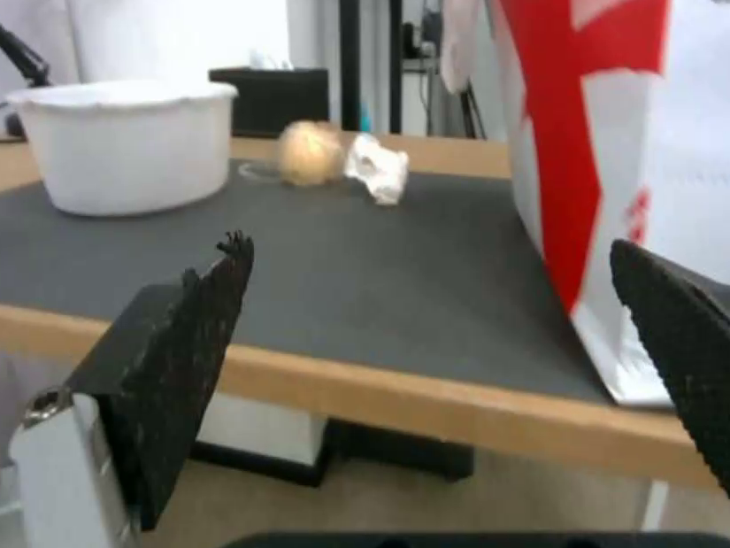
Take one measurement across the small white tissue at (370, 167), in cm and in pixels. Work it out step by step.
Actual size ≈ 7.4 cm
Opposite edges: (346, 156), (405, 184)
Apparent size = √((405 − 346)² + (184 − 156)²) = 65 px
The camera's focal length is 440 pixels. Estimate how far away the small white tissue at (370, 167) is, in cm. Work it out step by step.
Distance = focal length × actual size ÷ apparent size = 440 × 7.4 ÷ 65 = 50.1 cm
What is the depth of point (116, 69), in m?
1.03
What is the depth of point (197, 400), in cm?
9.3
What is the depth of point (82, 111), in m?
0.40
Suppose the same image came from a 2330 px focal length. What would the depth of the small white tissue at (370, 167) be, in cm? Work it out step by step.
Distance = focal length × actual size ÷ apparent size = 2330 × 7.4 ÷ 65 = 265.3 cm
